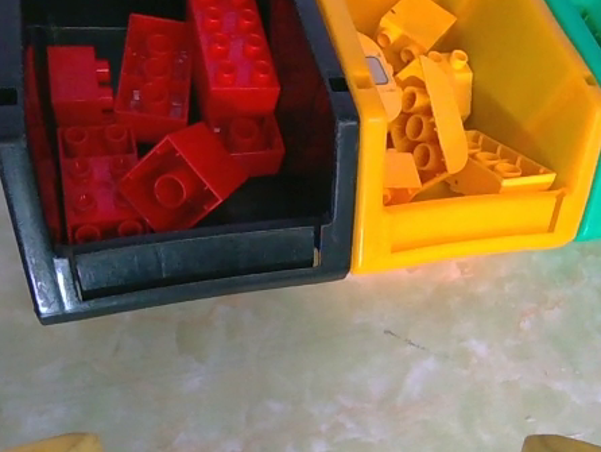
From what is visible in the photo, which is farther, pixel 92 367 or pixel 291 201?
pixel 291 201

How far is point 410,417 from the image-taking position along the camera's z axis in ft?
0.75

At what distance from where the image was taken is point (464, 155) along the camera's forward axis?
0.845ft

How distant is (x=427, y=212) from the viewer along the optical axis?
0.23 metres

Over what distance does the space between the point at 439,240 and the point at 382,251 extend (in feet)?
0.10

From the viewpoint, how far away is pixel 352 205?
20.8 cm

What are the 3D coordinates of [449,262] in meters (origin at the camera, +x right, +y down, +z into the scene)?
(0.077, 0.019, 0.272)

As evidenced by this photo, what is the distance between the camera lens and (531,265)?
28.4cm

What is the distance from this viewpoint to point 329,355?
0.23 metres

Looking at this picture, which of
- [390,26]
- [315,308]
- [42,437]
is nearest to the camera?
[42,437]

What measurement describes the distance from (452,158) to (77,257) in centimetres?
17.1

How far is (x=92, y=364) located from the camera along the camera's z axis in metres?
0.21

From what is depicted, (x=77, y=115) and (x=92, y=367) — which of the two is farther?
(x=77, y=115)

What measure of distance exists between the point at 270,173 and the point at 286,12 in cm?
7.1

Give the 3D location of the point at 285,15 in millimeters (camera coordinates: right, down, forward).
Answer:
(-7, -89, 231)

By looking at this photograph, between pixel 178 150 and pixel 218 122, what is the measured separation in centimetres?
5.2

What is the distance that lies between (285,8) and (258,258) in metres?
0.11

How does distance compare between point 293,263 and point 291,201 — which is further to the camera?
point 291,201

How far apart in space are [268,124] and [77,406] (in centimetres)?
14.9

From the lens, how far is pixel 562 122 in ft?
0.82

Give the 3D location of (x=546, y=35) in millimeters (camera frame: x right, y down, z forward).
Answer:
(117, -90, 255)

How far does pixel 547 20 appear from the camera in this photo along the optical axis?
10.13 inches

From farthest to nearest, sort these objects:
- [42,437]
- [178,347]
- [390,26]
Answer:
1. [390,26]
2. [178,347]
3. [42,437]
